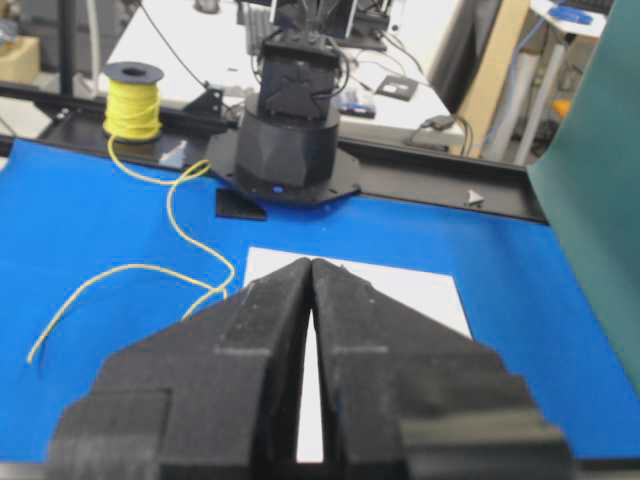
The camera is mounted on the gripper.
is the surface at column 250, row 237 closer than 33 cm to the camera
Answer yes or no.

no

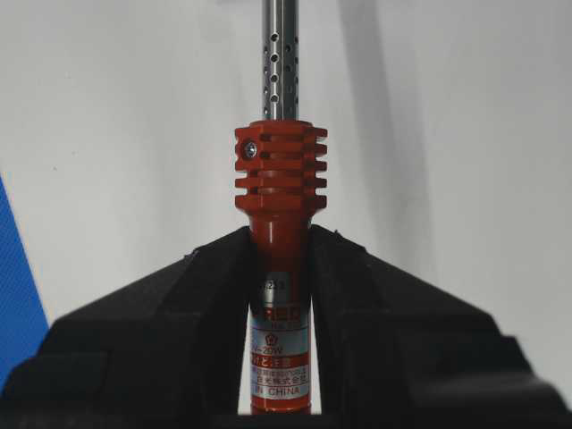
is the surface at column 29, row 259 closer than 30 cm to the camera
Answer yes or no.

yes

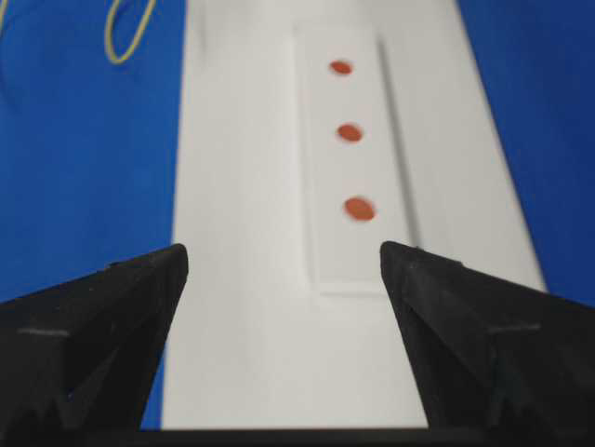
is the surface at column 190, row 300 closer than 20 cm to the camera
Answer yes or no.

no

